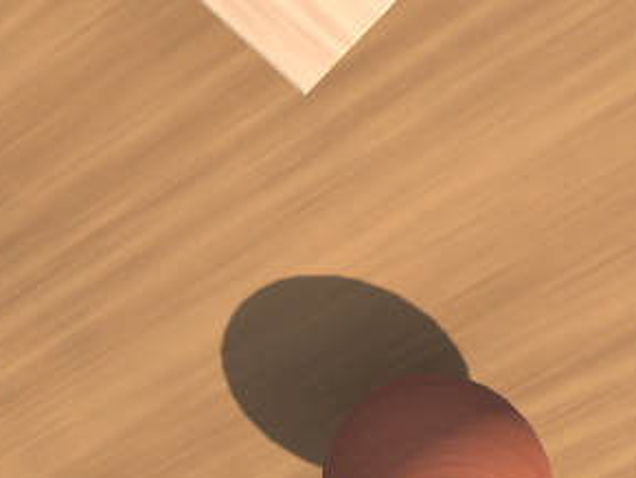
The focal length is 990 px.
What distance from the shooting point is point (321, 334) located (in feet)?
0.901

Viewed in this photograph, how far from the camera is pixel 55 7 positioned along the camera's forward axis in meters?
0.236

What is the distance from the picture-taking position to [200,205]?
25.8 cm

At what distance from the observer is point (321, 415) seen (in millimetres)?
284
